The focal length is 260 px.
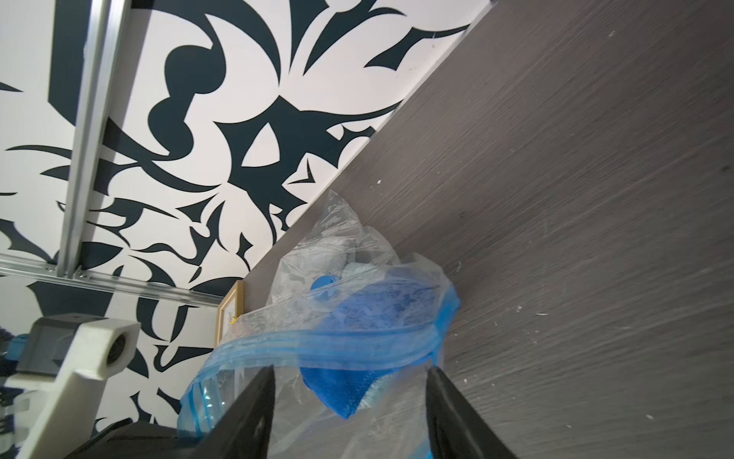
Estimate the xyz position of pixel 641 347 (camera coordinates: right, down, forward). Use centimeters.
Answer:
(20.7, 7.7, 18.4)

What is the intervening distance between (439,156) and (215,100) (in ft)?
1.312

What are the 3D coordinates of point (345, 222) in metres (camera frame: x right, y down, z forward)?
(-0.016, -0.016, 0.480)

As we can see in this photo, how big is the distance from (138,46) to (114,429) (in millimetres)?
470

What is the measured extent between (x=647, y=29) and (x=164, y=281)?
42.50 inches

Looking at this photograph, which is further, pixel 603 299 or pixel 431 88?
pixel 431 88

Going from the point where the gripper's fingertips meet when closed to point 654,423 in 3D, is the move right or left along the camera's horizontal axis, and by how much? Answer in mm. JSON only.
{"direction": "right", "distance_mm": 200}

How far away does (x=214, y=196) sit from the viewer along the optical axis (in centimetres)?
60.9

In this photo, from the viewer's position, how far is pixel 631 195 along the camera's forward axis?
212 millimetres

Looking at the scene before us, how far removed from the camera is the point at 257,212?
26.31 inches

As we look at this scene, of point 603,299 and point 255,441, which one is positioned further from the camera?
point 603,299

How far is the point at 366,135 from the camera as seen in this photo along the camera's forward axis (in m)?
0.562

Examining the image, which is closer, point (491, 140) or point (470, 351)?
point (470, 351)

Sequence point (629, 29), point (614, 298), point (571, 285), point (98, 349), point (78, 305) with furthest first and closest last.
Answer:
point (78, 305)
point (629, 29)
point (571, 285)
point (614, 298)
point (98, 349)

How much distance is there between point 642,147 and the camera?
0.709ft

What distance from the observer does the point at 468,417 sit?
2.79 inches

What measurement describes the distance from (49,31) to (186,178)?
0.263m

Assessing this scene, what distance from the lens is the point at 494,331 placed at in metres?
0.257

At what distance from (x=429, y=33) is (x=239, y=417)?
1.772 ft

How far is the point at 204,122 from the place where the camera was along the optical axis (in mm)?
486

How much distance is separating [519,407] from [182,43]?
0.606m

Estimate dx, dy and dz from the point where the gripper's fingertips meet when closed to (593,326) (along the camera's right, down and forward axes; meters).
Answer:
(0.192, 0.020, 0.111)

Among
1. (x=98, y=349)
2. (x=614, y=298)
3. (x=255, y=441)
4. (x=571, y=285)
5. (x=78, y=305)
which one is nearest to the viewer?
(x=255, y=441)

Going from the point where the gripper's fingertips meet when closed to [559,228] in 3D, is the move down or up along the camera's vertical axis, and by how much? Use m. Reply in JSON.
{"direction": "up", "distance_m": 0.054}

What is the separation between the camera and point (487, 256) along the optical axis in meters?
0.283

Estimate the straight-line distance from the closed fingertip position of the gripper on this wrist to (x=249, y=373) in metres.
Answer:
0.133

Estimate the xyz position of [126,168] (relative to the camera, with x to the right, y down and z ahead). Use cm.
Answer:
(-46.1, -12.0, 52.2)
